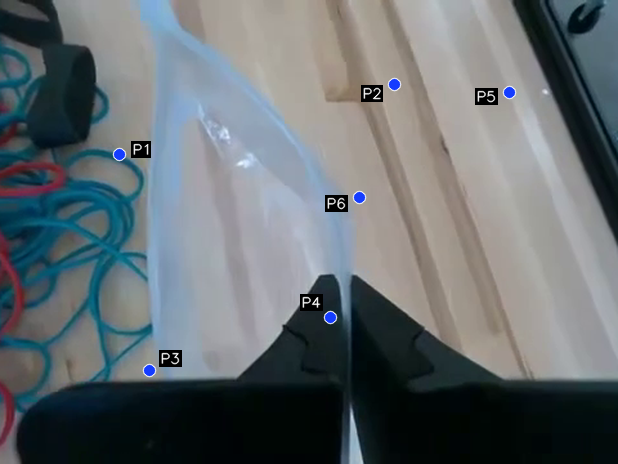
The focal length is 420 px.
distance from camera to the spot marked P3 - 19cm
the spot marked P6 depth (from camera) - 27cm
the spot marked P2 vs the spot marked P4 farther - the spot marked P2
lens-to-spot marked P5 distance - 35cm
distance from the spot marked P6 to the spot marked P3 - 15cm
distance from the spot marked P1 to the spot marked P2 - 20cm
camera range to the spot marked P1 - 22cm
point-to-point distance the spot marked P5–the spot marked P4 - 34cm
